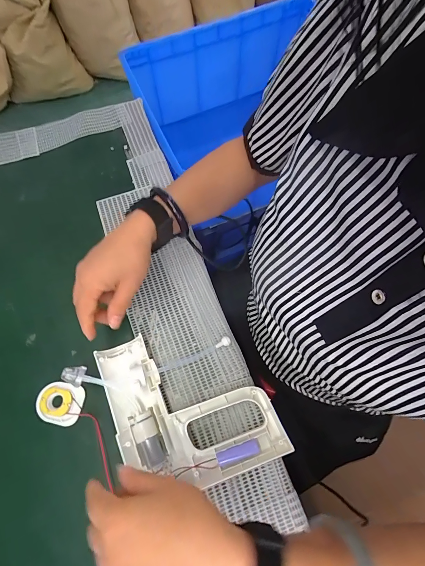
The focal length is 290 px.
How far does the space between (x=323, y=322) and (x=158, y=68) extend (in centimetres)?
76.2

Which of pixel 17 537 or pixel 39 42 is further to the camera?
pixel 39 42

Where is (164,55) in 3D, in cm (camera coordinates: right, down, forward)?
(-11.6, -54.9, 69.4)

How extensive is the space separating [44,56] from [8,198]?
3.913 feet

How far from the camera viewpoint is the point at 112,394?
0.361 metres

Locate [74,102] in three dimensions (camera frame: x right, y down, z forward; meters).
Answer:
(-0.748, -0.982, 1.567)

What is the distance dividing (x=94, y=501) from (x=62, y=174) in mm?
475

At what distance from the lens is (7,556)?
323mm

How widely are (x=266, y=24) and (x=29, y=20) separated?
1027mm

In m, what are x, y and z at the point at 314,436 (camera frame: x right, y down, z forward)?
(0.172, 0.259, 0.485)

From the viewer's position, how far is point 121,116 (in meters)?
0.531

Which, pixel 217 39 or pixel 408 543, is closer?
pixel 408 543

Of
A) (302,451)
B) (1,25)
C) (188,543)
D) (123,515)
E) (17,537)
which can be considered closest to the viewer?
(188,543)

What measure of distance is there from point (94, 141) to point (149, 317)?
0.344 m

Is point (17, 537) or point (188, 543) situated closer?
point (188, 543)

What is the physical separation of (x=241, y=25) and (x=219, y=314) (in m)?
0.737

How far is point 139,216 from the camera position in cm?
32.1

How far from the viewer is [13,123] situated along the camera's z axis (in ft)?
5.137

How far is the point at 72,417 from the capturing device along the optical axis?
0.366m

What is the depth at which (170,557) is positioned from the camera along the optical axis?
7.16 inches

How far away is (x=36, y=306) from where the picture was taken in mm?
428

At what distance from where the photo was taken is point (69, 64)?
4.402 feet

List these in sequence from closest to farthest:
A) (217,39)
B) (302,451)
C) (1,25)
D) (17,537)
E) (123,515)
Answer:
(123,515) → (17,537) → (302,451) → (217,39) → (1,25)
